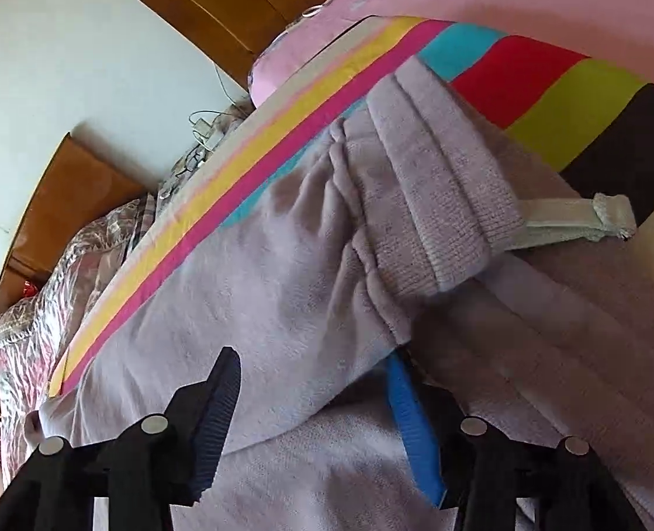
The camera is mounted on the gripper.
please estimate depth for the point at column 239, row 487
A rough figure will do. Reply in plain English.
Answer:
From the lens, the point at column 239, row 487 is about 14 centimetres away.
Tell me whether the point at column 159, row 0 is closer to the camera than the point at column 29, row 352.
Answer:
yes
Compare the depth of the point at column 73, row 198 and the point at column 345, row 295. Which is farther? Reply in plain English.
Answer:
Between the point at column 345, row 295 and the point at column 73, row 198, the one that lies farther from the camera is the point at column 73, row 198.
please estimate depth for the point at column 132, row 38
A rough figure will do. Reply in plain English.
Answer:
The point at column 132, row 38 lies at roughly 105 centimetres from the camera.
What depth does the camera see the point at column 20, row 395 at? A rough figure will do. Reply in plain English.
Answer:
The range from the camera to the point at column 20, row 395 is 119 centimetres.
